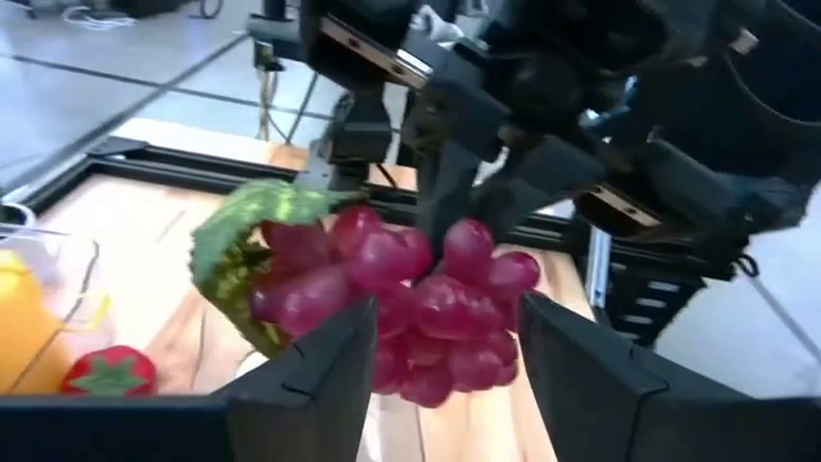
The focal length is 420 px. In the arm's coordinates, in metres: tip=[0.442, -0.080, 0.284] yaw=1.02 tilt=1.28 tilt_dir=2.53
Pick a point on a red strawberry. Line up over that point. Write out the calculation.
Red strawberry: pixel (112, 371)
Where the gripper would land: (417, 406)
Offset right in the image ≈ -0.205 m
Offset up in the image ≈ 0.117 m
Image right, in the arm's axes = (cos(yaw), sin(yaw)) = (cos(1.02), sin(1.02)) = (0.523, 0.852)
Image up, in the arm's axes = (-sin(yaw), cos(yaw)) = (-0.852, 0.523)
Move = offset right · image right + offset up · image up = -0.205 · (0.523, 0.852) + 0.117 · (-0.852, 0.523) = (-0.207, -0.113) m
Goal = tip + move = (0.442, -0.080) + (-0.207, -0.113) = (0.235, -0.193) m
Distance to move = √((-0.207)² + (-0.113)²) = 0.236 m
Already lined up (within 0.02 m)? 0.236 ≥ 0.02, so no
